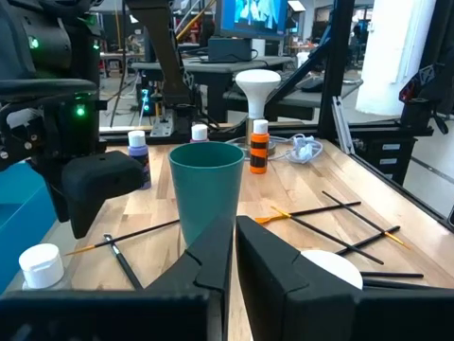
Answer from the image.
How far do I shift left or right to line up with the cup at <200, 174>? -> left 1.5 cm
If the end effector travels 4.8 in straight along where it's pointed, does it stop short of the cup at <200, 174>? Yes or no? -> yes
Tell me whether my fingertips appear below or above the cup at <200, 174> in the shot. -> below
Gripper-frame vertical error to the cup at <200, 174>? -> down 5.3 cm
